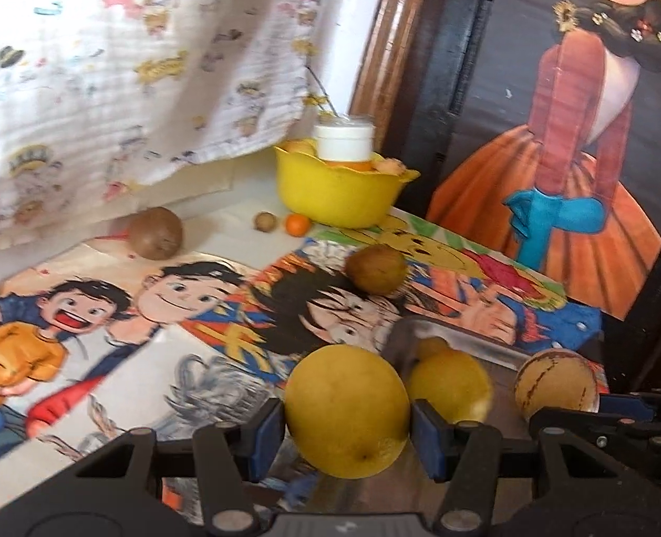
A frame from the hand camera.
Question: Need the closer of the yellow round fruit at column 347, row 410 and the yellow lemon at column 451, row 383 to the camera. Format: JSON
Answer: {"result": "yellow round fruit"}

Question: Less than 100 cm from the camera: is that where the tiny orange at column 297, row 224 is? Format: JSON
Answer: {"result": true}

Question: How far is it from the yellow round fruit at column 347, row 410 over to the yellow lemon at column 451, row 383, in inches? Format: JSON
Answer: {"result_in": 4.4}

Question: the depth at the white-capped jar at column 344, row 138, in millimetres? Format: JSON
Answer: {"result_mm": 513}

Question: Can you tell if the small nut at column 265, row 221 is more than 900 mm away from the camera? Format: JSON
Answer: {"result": false}

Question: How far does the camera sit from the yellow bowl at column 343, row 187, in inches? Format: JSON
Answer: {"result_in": 19.8}

